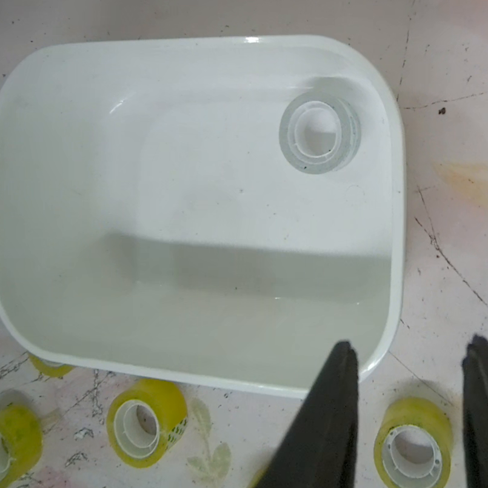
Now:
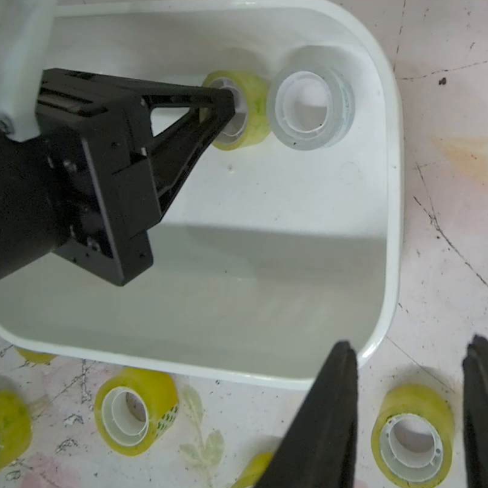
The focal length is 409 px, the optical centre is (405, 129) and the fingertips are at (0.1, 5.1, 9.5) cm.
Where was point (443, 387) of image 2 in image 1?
[442, 400]
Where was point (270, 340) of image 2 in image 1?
[277, 352]
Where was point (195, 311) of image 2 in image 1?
[207, 325]
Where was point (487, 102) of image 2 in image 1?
[483, 131]
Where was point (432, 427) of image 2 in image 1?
[431, 439]
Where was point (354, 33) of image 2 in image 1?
[359, 66]
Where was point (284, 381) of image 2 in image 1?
[290, 390]
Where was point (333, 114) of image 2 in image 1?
[341, 141]
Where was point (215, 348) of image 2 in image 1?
[226, 360]
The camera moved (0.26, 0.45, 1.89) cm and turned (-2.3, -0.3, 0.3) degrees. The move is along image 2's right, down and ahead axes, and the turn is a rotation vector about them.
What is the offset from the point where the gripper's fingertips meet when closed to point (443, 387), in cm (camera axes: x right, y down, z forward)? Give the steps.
Match in image 1: (442, 400)
Lens distortion: small, but non-square pixels can throw off triangulation
Depth ≈ 23.7 cm
Right of the camera ≈ 2.2 cm
Down from the camera ≈ 14.0 cm
Offset = (right, down, depth) - fingertips = (2.2, 14.0, 23.7) - (0.1, 5.1, 9.5) = (2.1, 8.9, 14.2) cm
Between the fingers? no
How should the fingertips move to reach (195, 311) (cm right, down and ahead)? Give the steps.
Match in image 1: (207, 325)
Lens distortion: small
Without the rotation = (207, 325) rotated by (2.3, 0.3, -0.3) degrees = (214, 306)
Shift in x = 214 - 195 = 19 px
Pixels from centre = 214 - 405 = -191 px
Depth = (focal length × move right - pixels from centre × move ahead) / shift = (409 × 0.26 - (-191) × 1.89) / 19 = (106.34 - (-360.99)) / 19 = 467.33 / 19 = 24.6 cm
Right of the camera ≈ -12.7 cm
Down from the camera ≈ 10.2 cm
Offset = (right, down, depth) - fingertips = (-12.7, 10.2, 24.6) - (0.1, 5.1, 9.5) = (-12.8, 5.1, 15.1) cm
Between the fingers? no
